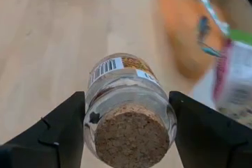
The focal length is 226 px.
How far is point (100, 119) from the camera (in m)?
0.084
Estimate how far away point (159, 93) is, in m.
0.092
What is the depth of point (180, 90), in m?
0.362
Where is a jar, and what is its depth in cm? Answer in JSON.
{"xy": [130, 108], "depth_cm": 8.1}
